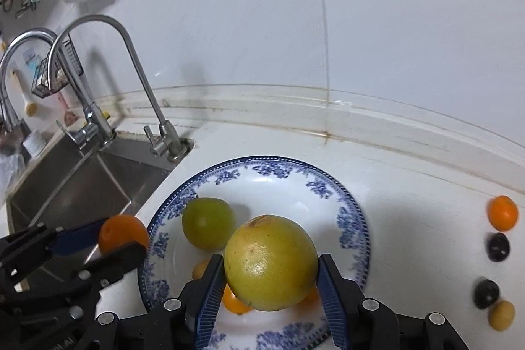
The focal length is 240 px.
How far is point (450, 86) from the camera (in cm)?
18.5
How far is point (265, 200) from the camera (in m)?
0.245
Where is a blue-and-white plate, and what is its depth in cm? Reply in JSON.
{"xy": [352, 224], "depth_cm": 20.2}
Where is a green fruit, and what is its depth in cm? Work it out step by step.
Pixel: (208, 222)
Endpoints: (194, 246), (220, 199)
Size in pixels = √((220 - 194)² + (246 - 199)²) = 54 px
Physical size ≈ 4.7 cm
Distance = focal length × physical size / size in pixels = 240 × 4.7 / 54 = 20.9 cm
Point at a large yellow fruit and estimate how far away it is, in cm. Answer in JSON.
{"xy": [271, 262], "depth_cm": 9.9}
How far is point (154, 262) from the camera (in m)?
0.204
